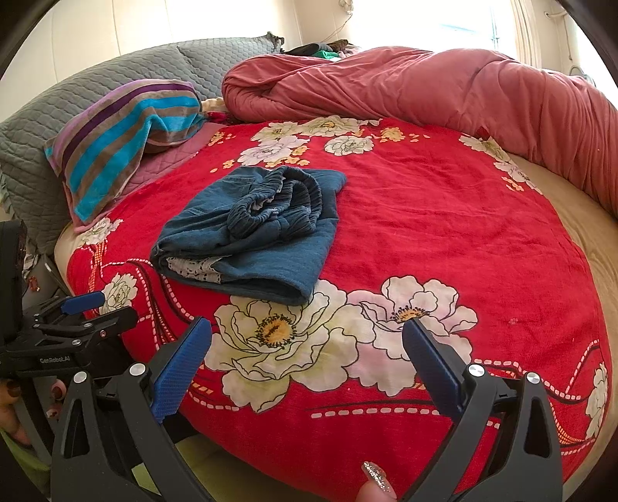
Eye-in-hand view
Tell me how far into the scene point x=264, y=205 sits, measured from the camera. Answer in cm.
22.8 centimetres

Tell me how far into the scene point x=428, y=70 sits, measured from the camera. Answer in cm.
43.5 centimetres

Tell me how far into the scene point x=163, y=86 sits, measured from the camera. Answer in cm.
55.6 centimetres

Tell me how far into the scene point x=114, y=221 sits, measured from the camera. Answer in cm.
42.0 centimetres

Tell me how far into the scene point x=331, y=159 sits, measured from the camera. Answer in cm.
41.3 centimetres

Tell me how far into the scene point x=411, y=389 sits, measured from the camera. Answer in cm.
12.3 centimetres

